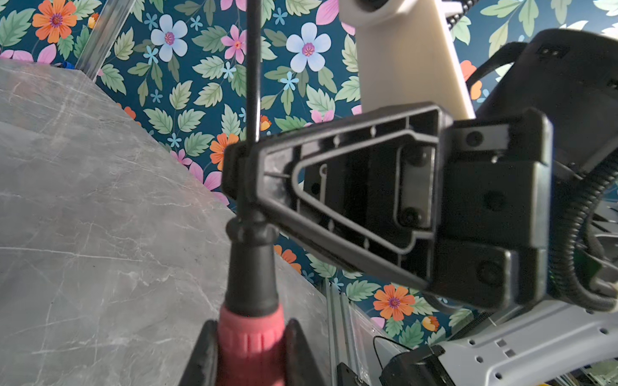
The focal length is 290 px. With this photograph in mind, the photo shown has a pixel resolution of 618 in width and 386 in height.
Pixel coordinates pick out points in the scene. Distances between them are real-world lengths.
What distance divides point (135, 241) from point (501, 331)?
1.447 ft

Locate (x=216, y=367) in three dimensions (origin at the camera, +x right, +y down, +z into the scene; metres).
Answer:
(-0.025, 0.043, 0.075)

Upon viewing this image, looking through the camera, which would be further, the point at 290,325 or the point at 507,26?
the point at 507,26

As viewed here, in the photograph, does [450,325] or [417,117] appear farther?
[450,325]

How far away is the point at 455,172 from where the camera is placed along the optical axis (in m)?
0.120

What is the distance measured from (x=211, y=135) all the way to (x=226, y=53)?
0.162 m

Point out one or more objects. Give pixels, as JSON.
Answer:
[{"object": "screwdriver", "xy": [251, 269]}]

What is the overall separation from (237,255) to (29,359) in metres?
0.244

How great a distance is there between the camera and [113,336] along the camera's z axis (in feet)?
0.815

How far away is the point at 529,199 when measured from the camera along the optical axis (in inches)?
4.24

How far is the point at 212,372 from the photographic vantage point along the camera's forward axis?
0.070 metres

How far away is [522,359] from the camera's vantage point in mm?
348

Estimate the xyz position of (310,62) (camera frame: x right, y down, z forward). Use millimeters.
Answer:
(0, -239, 548)

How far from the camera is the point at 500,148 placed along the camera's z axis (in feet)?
0.380

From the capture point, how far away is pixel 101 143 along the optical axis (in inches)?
16.35

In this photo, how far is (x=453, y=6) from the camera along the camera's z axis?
146 mm

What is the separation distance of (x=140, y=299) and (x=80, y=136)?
0.277 metres

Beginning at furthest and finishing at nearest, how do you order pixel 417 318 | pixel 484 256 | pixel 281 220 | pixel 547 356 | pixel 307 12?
pixel 417 318 → pixel 307 12 → pixel 547 356 → pixel 484 256 → pixel 281 220
